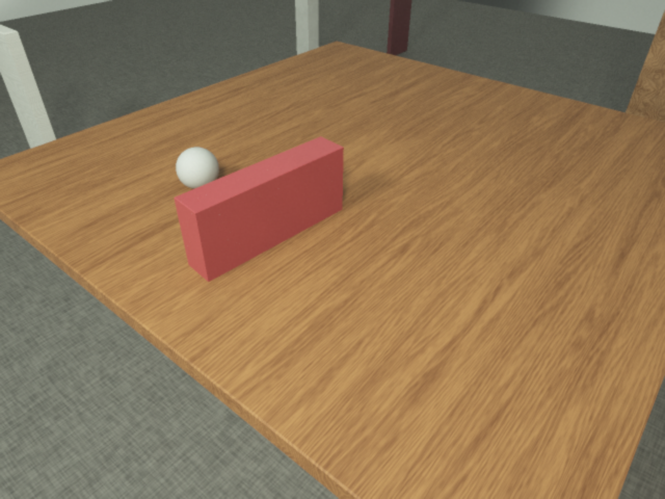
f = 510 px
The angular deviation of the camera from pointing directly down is 52 degrees.
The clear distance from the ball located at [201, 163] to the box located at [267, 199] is 137 millimeters.
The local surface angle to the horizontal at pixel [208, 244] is 90 degrees.
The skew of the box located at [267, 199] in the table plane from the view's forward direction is 45 degrees.
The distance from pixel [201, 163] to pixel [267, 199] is 198 millimeters.
